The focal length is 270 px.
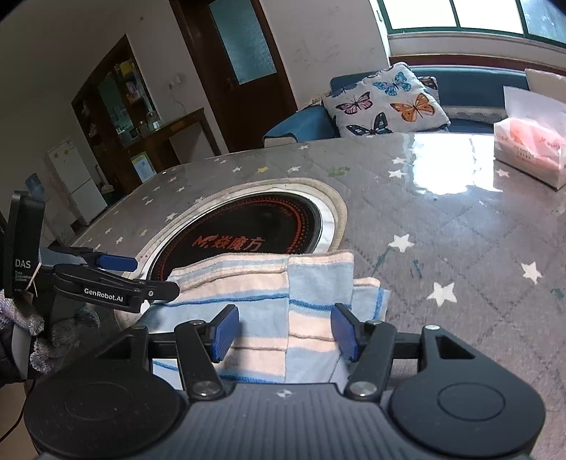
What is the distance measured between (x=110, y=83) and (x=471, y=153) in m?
4.504

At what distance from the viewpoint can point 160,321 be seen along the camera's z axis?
211 mm

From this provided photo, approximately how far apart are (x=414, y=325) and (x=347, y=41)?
1.957 meters

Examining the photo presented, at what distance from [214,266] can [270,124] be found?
2.334 meters

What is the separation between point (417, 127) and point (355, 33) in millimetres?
879

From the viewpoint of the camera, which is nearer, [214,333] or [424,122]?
[214,333]

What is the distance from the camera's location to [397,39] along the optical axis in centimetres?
165.8

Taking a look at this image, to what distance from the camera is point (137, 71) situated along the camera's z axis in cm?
237.4

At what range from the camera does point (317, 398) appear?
5.1 cm

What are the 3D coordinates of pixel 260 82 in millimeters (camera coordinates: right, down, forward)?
(-199, -1319, 2129)

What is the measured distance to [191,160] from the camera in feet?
9.421

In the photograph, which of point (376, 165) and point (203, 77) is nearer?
point (376, 165)

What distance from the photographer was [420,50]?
5.282 ft

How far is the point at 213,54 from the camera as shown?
213.0 centimetres

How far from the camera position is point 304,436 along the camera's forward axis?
41 millimetres

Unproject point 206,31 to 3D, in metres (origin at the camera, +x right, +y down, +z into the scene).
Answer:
(-0.727, -1.934, 1.976)

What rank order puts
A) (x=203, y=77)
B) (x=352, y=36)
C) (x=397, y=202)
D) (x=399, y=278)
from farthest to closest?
(x=203, y=77), (x=352, y=36), (x=397, y=202), (x=399, y=278)

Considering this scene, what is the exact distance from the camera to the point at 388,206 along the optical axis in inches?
10.91

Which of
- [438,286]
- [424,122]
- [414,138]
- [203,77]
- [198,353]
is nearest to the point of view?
[198,353]

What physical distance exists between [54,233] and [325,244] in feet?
15.962

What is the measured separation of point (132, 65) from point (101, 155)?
6.694 ft

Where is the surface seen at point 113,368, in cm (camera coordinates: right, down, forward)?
(-4.6, 3.6, 5.4)

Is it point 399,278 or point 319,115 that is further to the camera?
point 319,115
